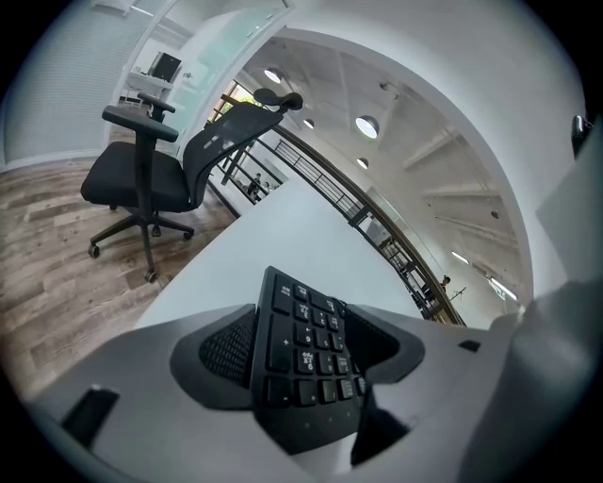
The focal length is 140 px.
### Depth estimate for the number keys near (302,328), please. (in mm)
95 millimetres, roughly.

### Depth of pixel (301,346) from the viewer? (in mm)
Looks like 84 millimetres.

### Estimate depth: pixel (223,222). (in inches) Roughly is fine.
Looks like 46 inches.

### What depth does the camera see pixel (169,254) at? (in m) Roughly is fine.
It's about 0.65 metres away.

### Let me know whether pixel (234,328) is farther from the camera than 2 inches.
Yes

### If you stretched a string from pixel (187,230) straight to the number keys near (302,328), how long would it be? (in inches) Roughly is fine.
About 40 inches, straight-line.

